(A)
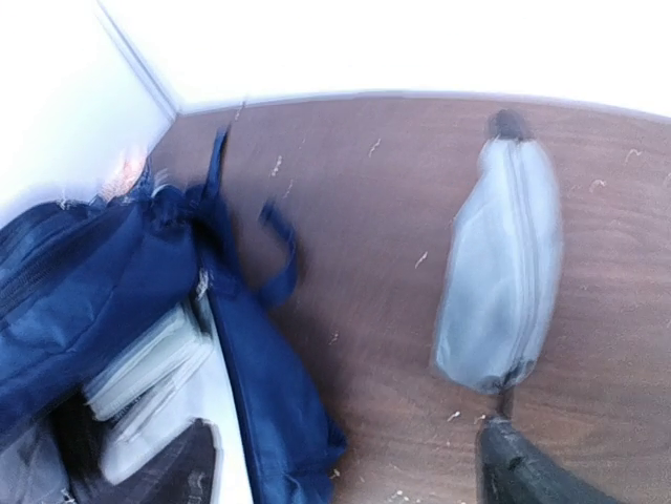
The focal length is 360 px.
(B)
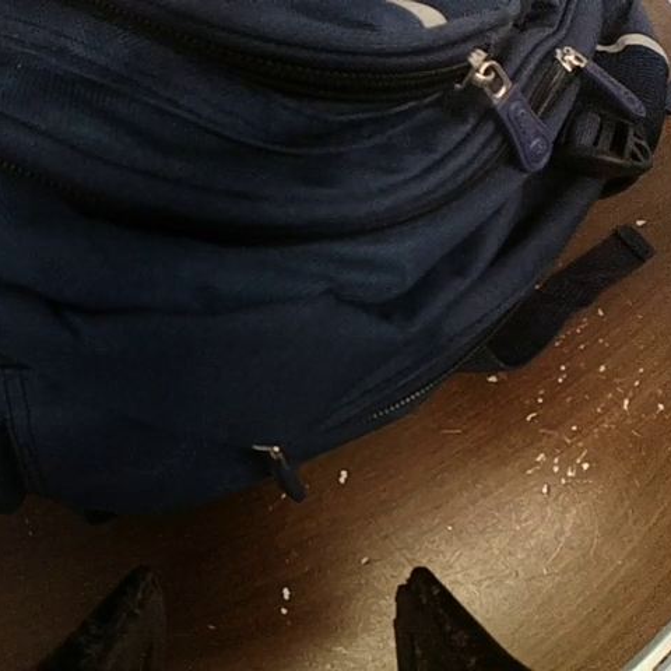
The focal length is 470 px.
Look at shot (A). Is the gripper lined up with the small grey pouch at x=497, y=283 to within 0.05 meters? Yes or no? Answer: no
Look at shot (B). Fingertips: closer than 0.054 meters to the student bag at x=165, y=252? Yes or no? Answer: no
